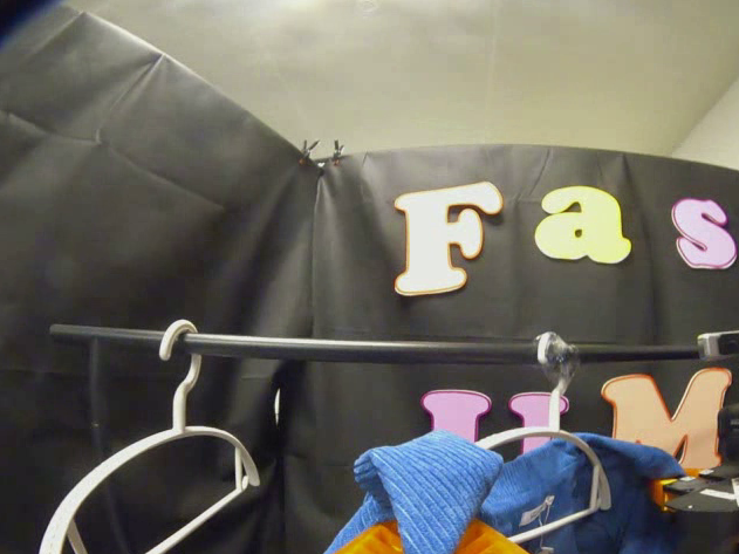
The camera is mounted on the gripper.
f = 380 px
The distance between the camera and the rail located at (382, 349) comes out to 24.7 cm.
Comparing how far point (535, 269) and point (385, 72) are from the camera, the nearer is point (535, 269).
In this image, the depth of point (614, 172) is roughly 74.5 cm.
From where the picture was taken, point (664, 428) is about 48.5 cm away.
From the lens, point (165, 96) is about 55.6 cm away.
